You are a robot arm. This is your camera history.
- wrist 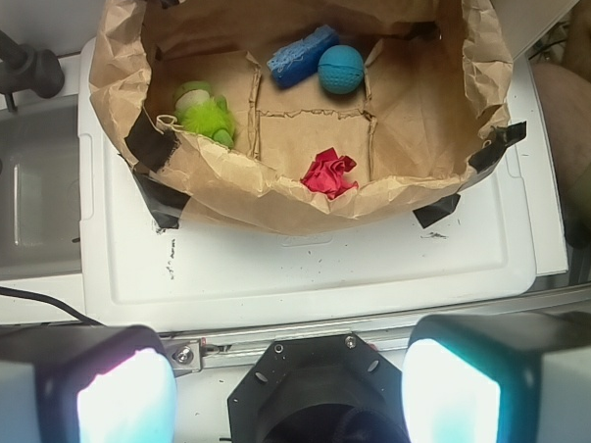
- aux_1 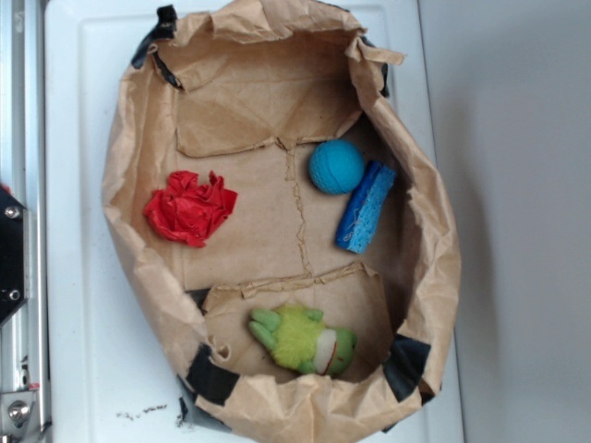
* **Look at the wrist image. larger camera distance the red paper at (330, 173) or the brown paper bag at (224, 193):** The red paper.
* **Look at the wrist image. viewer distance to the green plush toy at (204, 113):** 26.8 centimetres.
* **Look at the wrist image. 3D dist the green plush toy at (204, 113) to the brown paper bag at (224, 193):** 12.2 centimetres.
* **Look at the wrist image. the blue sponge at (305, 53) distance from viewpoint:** 28.5 centimetres.
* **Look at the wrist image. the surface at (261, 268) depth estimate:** 28.7 centimetres.
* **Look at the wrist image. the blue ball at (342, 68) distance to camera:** 27.2 centimetres.
